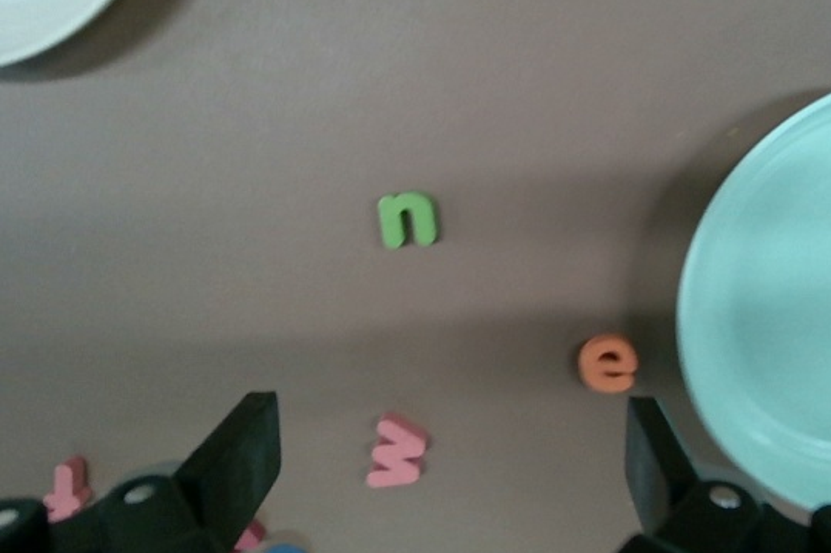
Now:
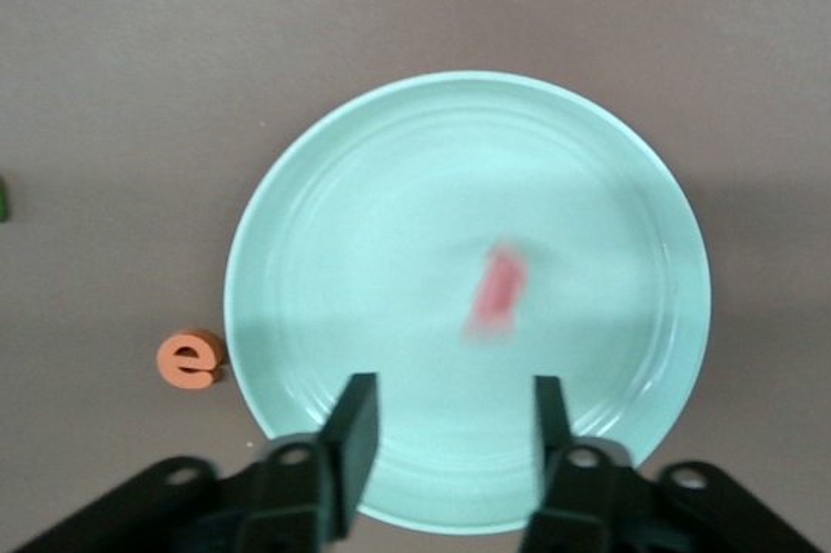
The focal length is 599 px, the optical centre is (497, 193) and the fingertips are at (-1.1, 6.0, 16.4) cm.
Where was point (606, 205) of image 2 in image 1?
out of view
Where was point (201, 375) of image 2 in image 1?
[623, 378]
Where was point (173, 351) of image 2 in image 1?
[597, 357]
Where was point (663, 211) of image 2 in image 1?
out of view
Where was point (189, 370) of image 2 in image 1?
[612, 374]
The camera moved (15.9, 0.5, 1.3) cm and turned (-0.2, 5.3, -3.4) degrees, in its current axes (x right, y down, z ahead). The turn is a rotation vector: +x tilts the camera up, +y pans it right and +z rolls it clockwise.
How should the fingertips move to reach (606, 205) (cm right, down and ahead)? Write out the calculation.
Match in image 1: out of view, so can't triangulate
Depth by eye: about 25.7 cm
Right of the camera = (x - centre x) * depth / focal length = (606 - 497) * 25.7 / 599 = 4.7 cm
Down from the camera = (y - centre y) * depth / focal length = (205 - 193) * 25.7 / 599 = 0.5 cm
From the fingertips = (right, down, depth) - fingertips = (4.7, 0.5, 25.7) - (-1.1, 6.0, 16.4) = (5.8, -5.5, 9.3) cm
Would the fingertips close on that exact spot? no
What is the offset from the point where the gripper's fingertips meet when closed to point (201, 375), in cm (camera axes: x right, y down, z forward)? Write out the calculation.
Match in image 1: (623, 378)
Lens distortion: small
Corrected for the turn = (623, 378) rotated by (0.2, -5.3, 3.4) degrees = (555, 379)
Parallax in x = 555 - 201 = 354 px
Pixels from centre = 555 - 497 = 58 px
Depth = (focal length * move right - pixels from centre * move ahead) / parallax = (599 * 15.9 - 58 * 1.3) / 354 = (9524.1 - 75.4) / 354 = 9448.7 / 354 = 26.7 cm
Right of the camera = (x - centre x) * depth / focal length = (201 - 497) * 26.7 / 599 = -13.2 cm
Down from the camera = (y - centre y) * depth / focal length = (375 - 193) * 26.7 / 599 = 8.1 cm
From the fingertips = (right, down, depth) - fingertips = (-13.2, 8.1, 26.7) - (-1.1, 6.0, 16.4) = (-12.1, 2.1, 10.3) cm
Would the fingertips close on that exact spot? no
